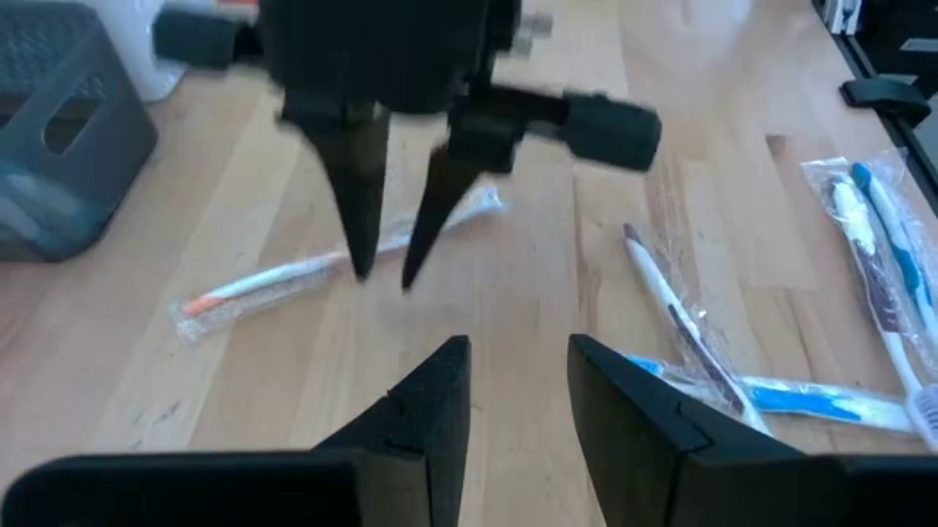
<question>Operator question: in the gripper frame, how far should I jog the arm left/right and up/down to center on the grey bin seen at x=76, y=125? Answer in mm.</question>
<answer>237 millimetres left; 41 millimetres up</answer>
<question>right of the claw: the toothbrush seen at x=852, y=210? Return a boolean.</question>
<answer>True</answer>
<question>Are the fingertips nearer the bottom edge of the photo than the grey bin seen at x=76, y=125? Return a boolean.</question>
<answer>True</answer>
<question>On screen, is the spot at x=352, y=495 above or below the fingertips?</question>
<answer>Below</answer>
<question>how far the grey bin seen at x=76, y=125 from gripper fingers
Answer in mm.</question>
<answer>301 millimetres</answer>
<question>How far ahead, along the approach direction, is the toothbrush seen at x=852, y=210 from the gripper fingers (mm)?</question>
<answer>193 millimetres</answer>
